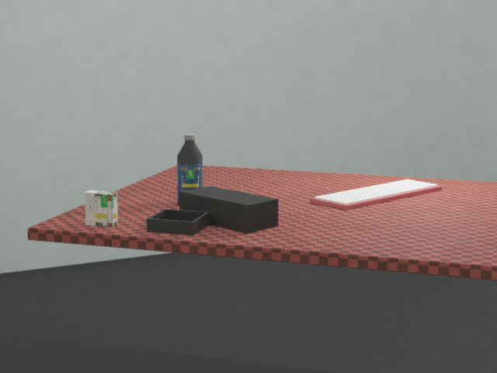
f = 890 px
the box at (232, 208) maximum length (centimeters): 26
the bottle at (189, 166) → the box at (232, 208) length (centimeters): 30
